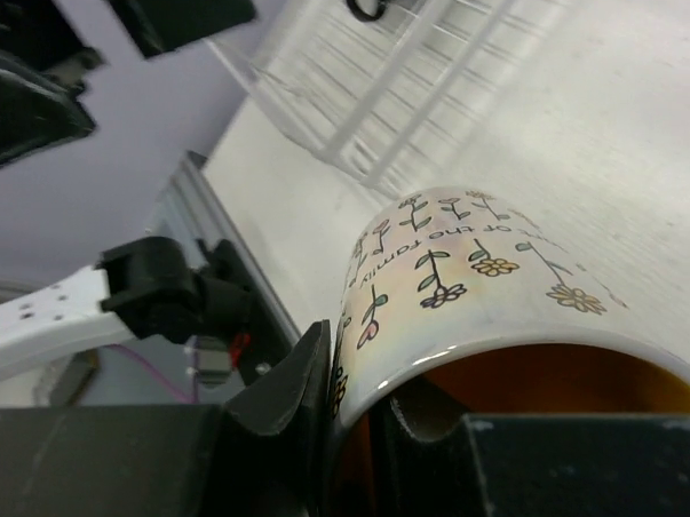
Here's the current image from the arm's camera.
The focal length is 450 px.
- What's the extra depth of the surface at column 295, row 111 beyond the surface at column 486, row 69? Reply in plain English.
- The gap is 15.5 cm.
- So how far away from us is the surface at column 418, row 76 in this picture? Reply in plain English.
- 42.1 cm.
- Does the gap between the lens and the surface at column 54, row 199 exceed 50 cm?
- yep
- Is the surface at column 84, row 303 less than 18 cm away from where the picture was taken?
- nope
- Say how much deeper the surface at column 9, row 232 sits than the surface at column 225, row 318. Reply in plain English.
- 15.5 cm farther.
- How far off is the surface at column 295, row 111 from the surface at column 9, row 232? Reply in plain English.
- 43.4 cm
